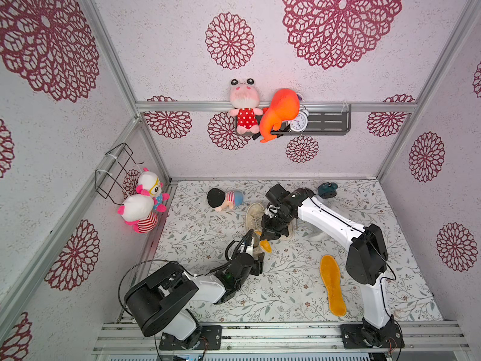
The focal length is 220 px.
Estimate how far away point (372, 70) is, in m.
0.859
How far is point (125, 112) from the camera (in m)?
0.917
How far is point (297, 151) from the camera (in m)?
1.157
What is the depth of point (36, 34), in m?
0.549
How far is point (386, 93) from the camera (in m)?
0.931
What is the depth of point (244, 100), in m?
0.844
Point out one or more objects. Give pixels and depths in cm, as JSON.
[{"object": "black wire basket", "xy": [110, 180], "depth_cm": 77.1}, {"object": "pink frog plush", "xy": [244, 97], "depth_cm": 83.8}, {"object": "white pink striped plush", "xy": [137, 211], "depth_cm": 86.5}, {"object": "black-haired small doll", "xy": [219, 200], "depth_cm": 104.9}, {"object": "orange plush fish", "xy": [284, 105], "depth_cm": 84.4}, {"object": "white plush with glasses", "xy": [148, 183], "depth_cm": 95.4}]
